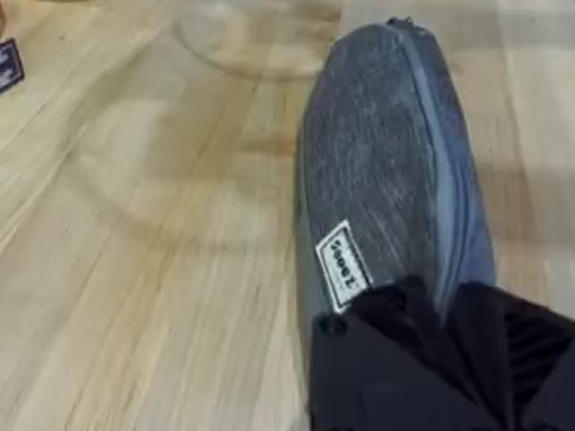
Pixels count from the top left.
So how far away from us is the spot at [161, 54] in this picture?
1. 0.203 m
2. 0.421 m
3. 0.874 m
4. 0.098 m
2. 0.421 m
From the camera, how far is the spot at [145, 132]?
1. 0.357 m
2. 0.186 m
1. 0.357 m
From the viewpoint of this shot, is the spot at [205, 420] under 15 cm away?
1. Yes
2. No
2. No
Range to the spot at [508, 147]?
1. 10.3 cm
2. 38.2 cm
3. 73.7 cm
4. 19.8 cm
2. 38.2 cm
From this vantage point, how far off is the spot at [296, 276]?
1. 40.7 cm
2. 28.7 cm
2. 28.7 cm
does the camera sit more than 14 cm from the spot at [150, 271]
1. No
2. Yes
2. Yes
